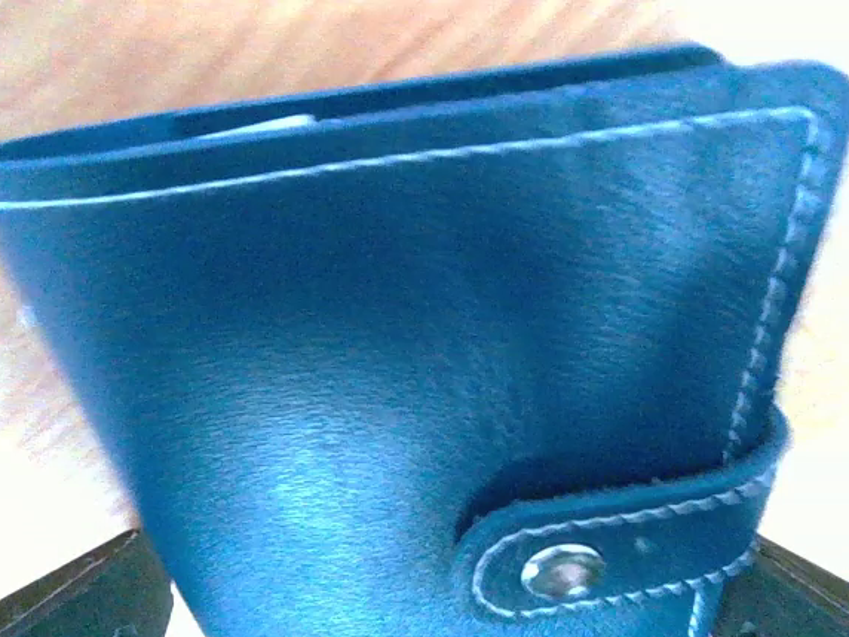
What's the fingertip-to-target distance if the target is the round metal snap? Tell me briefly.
1.2 inches, roughly.
